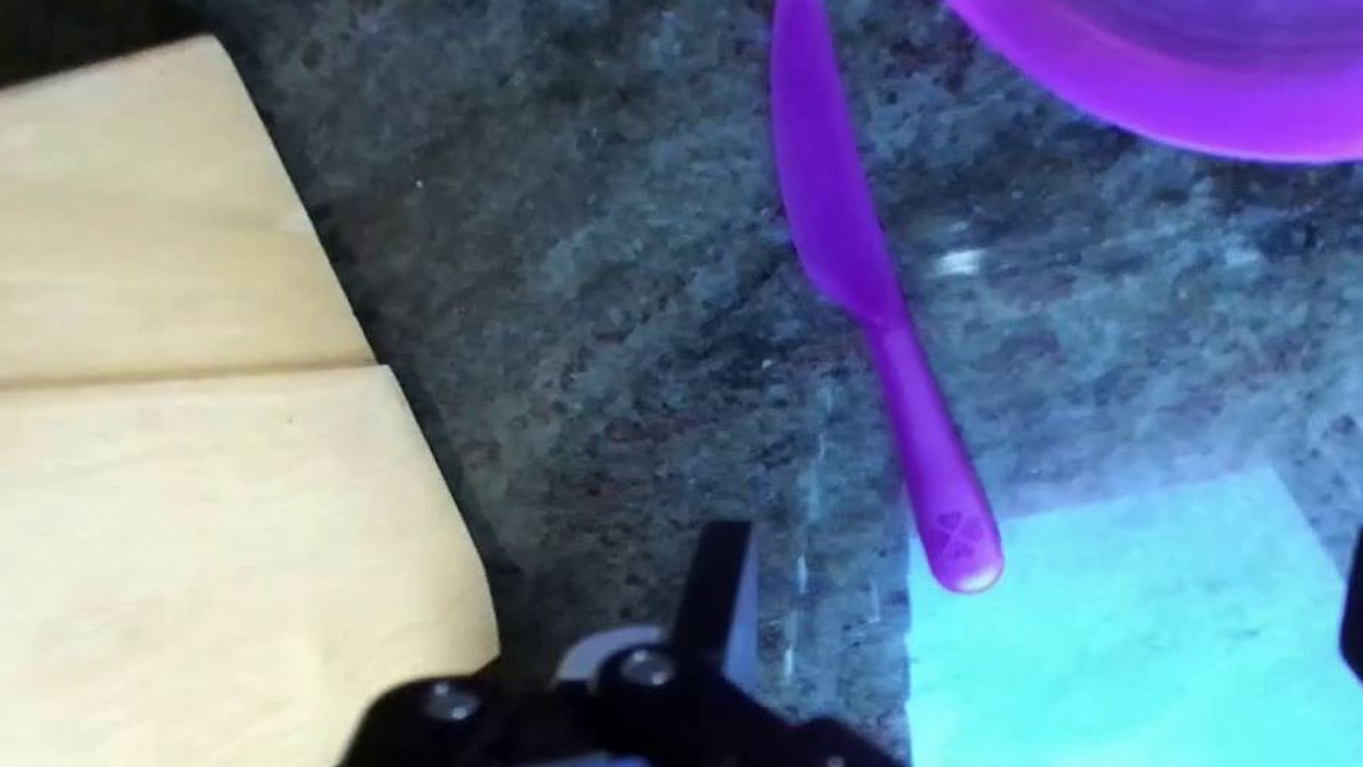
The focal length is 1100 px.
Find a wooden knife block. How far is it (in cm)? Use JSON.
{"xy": [158, 503], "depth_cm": 20.6}
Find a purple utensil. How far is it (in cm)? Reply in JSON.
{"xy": [890, 309], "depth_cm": 28.7}
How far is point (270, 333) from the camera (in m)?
0.25
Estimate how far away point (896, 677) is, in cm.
35.2
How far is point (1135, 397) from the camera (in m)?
0.30
